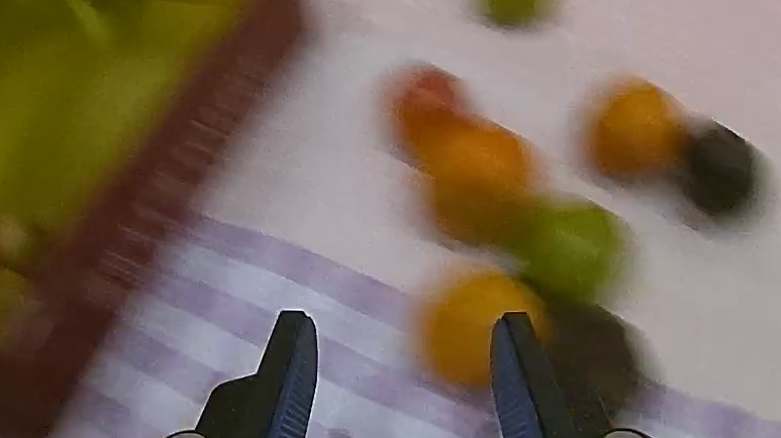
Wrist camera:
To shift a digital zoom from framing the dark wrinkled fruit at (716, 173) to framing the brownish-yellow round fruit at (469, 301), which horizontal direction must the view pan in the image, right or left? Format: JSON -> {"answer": "left"}
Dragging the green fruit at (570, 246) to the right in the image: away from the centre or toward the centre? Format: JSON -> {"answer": "away from the centre"}
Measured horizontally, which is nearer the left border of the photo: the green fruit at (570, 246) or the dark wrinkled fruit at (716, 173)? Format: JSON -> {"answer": "the green fruit"}
